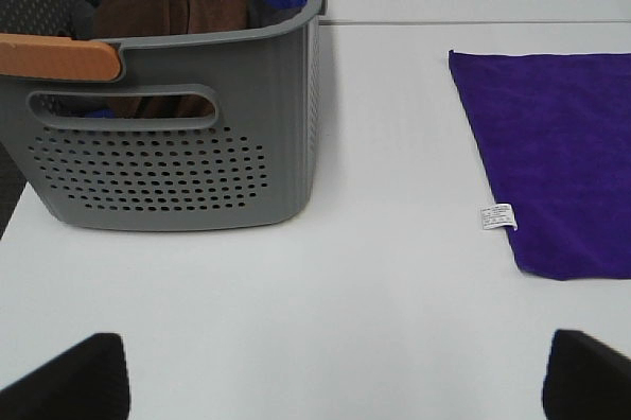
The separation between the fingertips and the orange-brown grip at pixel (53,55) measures 272 mm.
